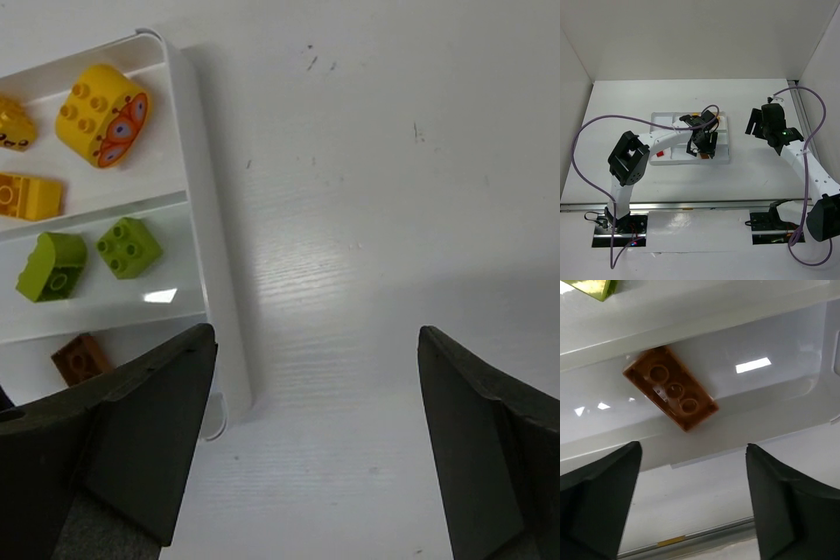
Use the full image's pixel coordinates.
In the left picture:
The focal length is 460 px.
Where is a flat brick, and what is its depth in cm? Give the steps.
Location: (20, 193)
Edges: (18, 218), (24, 175)
Apparent size = √((24 - 18)² + (218 - 175)²) = 43 px
Actual size ≈ 3.1 cm
Depth = focal length · actual size / apparent size = 460 · 3.1 / 43 = 33.2 cm
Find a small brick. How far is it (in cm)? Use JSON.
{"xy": [0, 119], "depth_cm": 31.6}
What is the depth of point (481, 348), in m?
0.293
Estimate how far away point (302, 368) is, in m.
0.317
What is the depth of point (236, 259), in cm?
32.1
